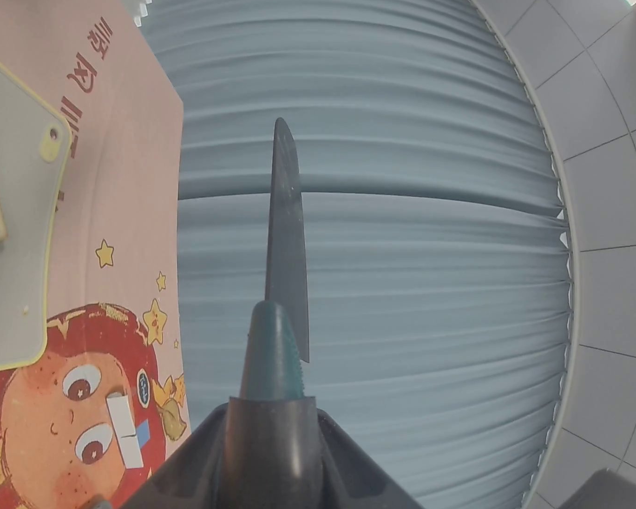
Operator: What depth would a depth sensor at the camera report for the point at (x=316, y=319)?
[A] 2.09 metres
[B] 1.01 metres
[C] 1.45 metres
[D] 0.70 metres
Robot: [B] 1.01 metres
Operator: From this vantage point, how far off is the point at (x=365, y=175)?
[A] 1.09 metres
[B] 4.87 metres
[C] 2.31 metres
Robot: [A] 1.09 metres
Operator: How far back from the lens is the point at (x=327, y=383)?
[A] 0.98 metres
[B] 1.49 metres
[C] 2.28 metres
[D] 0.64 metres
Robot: [A] 0.98 metres
